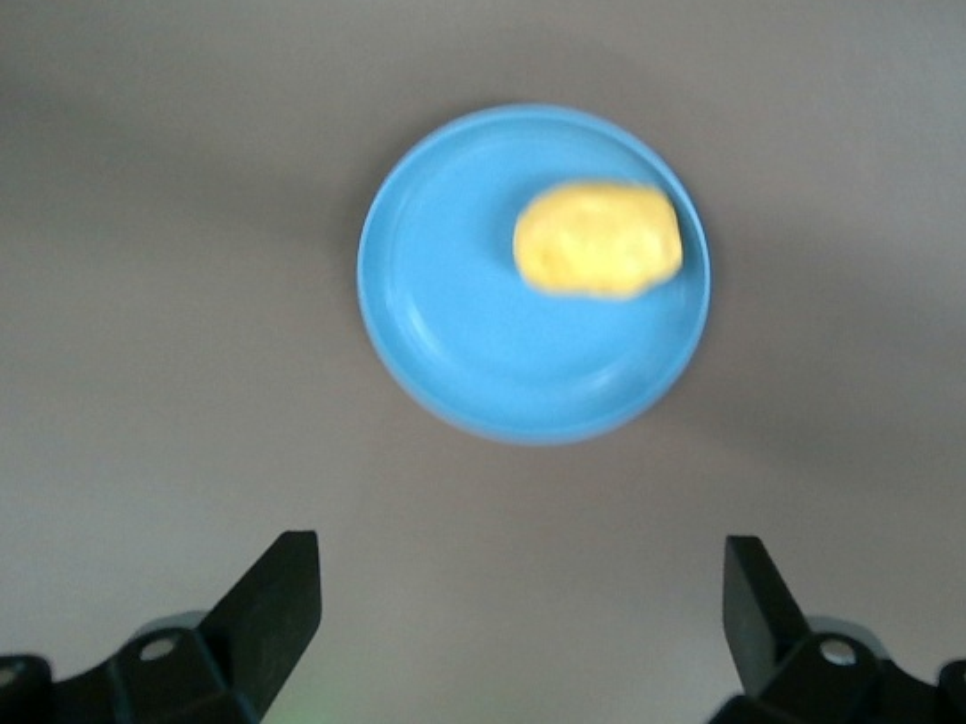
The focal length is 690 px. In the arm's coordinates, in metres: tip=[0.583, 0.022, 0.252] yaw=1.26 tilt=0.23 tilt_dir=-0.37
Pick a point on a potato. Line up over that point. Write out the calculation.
Potato: at (598, 239)
Going straight down, the gripper lands at: (554, 278)
Gap right in the image ≈ 0.023 m
Gap up in the image ≈ 0.022 m
Image right, in the arm's axes = (cos(yaw), sin(yaw)) = (cos(1.26), sin(1.26)) = (0.306, 0.952)
Image up, in the arm's axes = (-sin(yaw), cos(yaw)) = (-0.952, 0.306)
Move = gap right * image right + gap up * image up = 0.023 * (0.306, 0.952) + 0.022 * (-0.952, 0.306) = (-0.014, 0.029) m
Target = tip + move = (0.583, 0.022) + (-0.014, 0.029) = (0.569, 0.051) m
Length of the move = sqrt((-0.014)^2 + 0.029^2) = 0.032 m
Lined up to begin with (within 0.02 m)? 0.032 >= 0.02, so no
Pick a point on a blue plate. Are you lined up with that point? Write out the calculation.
Blue plate: at (516, 363)
Going straight down, the gripper lands at: (554, 278)
Gap right in the image ≈ -0.025 m
Gap up in the image ≈ -0.067 m
Image right, in the arm's axes = (cos(yaw), sin(yaw)) = (cos(1.26), sin(1.26)) = (0.306, 0.952)
Image up, in the arm's axes = (-sin(yaw), cos(yaw)) = (-0.952, 0.306)
Move = gap right * image right + gap up * image up = -0.025 * (0.306, 0.952) + (-0.067) * (-0.952, 0.306) = (0.056, -0.044) m
Target = tip + move = (0.583, 0.022) + (0.056, -0.044) = (0.639, -0.022) m
Length of the move = sqrt(0.056^2 + (-0.044)^2) = 0.071 m
Lined up (within 0.02 m)? 0.071 >= 0.02, so no
